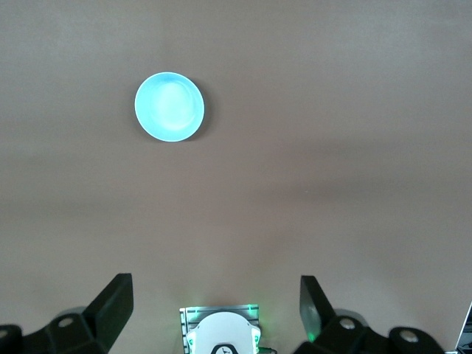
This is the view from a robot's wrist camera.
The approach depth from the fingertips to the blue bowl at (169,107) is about 39.6 centimeters.
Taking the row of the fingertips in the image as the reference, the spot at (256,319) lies below it.
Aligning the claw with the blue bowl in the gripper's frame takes 11.4 centimeters left and 14.9 centimeters up.
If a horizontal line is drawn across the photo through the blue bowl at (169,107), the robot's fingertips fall below it.
